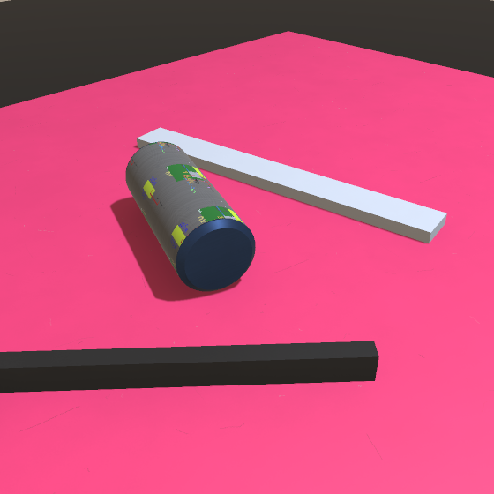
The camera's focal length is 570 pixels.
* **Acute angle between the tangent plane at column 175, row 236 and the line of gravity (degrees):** 31
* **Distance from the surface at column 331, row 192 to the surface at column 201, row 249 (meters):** 0.156
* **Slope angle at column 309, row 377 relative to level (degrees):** 90
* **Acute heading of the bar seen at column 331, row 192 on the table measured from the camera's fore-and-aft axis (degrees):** 54
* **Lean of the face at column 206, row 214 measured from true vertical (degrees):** 85
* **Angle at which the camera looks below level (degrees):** 34
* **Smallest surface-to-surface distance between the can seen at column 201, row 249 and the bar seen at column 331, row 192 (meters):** 0.046
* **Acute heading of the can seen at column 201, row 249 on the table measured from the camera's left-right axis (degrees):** 66
